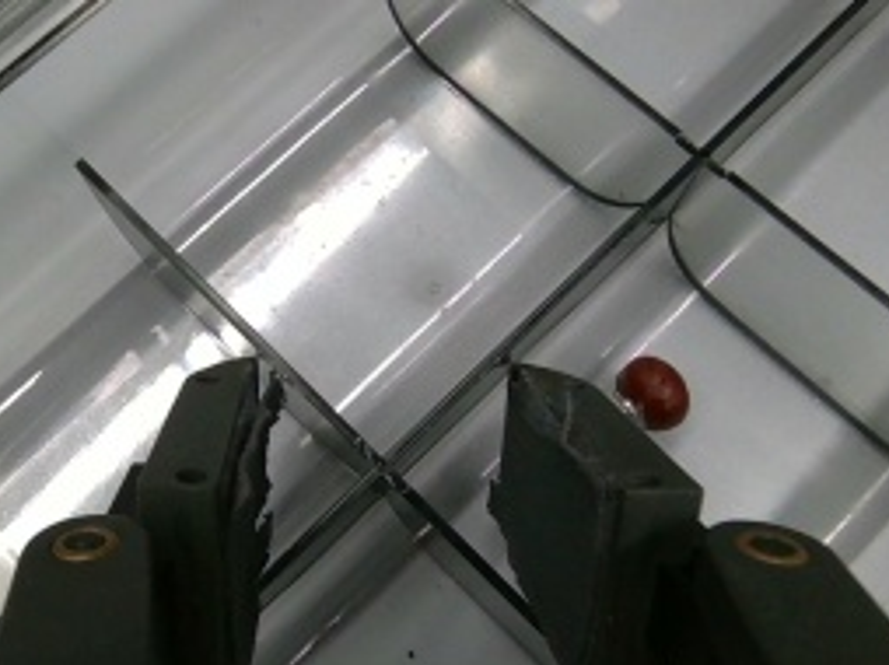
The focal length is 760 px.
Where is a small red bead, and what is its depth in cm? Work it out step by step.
Location: (649, 390)
Endpoints: (632, 364), (680, 419)
Apparent size = sqrt((680 - 632)^2 + (419 - 364)^2) = 73 px
Physical size ≈ 1.0 cm
Depth = focal length * physical size / apparent size = 760 * 1.0 / 73 = 10.4 cm
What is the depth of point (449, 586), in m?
0.112
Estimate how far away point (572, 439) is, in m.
0.070
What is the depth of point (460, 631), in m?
0.110
